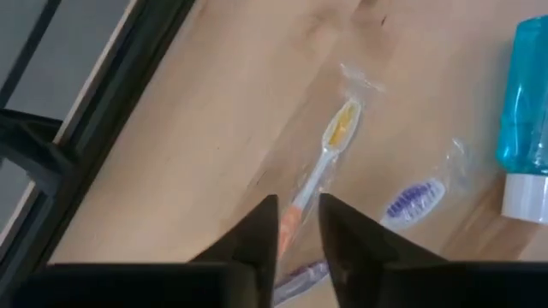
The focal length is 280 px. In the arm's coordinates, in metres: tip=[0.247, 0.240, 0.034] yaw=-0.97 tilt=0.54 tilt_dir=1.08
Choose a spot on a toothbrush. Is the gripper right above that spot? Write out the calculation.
Toothbrush: pixel (343, 124)
Going straight down, the gripper lands at: (315, 200)
Offset right in the picture: about 0.016 m
Offset up in the picture: about 0.041 m
Picture right, in the arm's axes = (cos(yaw), sin(yaw)) = (cos(-0.97), sin(-0.97)) = (0.565, -0.825)
Picture up, in the arm's axes = (-sin(yaw), cos(yaw)) = (0.825, 0.565)
Move = offset right * picture right + offset up * picture up = 0.016 * (0.565, -0.825) + 0.041 * (0.825, 0.565) = (0.043, 0.010) m
Goal = tip + move = (0.247, 0.240) + (0.043, 0.010) = (0.290, 0.250) m
Length of the move = sqrt(0.043^2 + 0.010^2) = 0.044 m
Lined up (within 0.02 m)? 0.044 >= 0.02, so no
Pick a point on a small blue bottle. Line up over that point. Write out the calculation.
Small blue bottle: pixel (522, 150)
Going straight down, the gripper lands at: (315, 200)
Offset right in the picture: about 0.092 m
Offset up in the picture: about 0.023 m
Picture right, in the arm's axes = (cos(yaw), sin(yaw)) = (cos(-0.97), sin(-0.97)) = (0.565, -0.825)
Picture up, in the arm's axes = (-sin(yaw), cos(yaw)) = (0.825, 0.565)
Move = offset right * picture right + offset up * picture up = 0.092 * (0.565, -0.825) + 0.023 * (0.825, 0.565) = (0.071, -0.063) m
Goal = tip + move = (0.247, 0.240) + (0.071, -0.063) = (0.318, 0.177) m
Length of the move = sqrt(0.071^2 + (-0.063)^2) = 0.095 m
Lined up already (within 0.02 m)? 0.095 >= 0.02, so no
